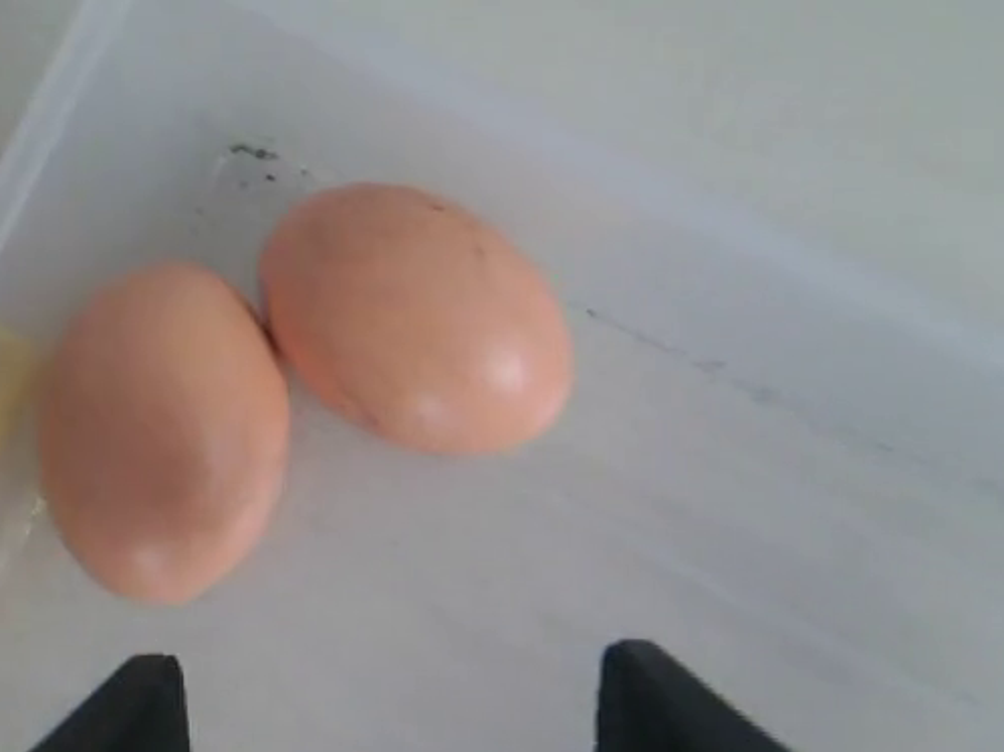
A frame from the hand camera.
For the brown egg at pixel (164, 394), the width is 0.042 m.
